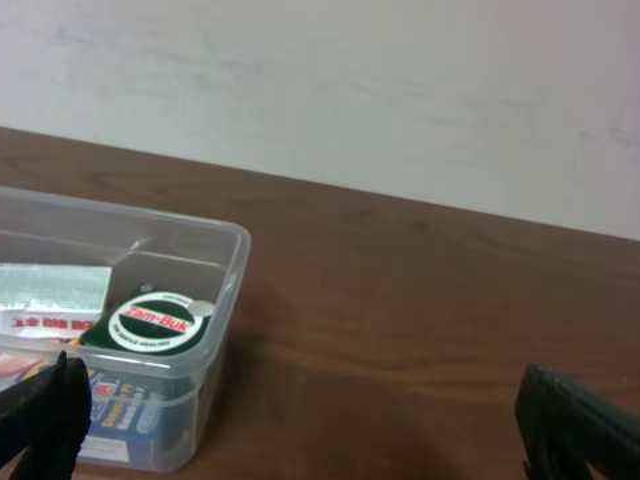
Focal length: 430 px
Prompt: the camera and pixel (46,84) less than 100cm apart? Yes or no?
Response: yes

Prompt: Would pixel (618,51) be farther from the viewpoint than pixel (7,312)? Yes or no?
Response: yes

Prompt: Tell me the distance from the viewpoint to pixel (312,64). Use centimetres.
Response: Looks like 52.9cm.

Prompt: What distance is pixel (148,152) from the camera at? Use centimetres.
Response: It's roughly 61.1cm from the lens.

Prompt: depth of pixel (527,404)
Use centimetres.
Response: The depth is 9.3cm.

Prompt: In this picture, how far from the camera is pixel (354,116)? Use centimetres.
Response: Around 55.6cm.

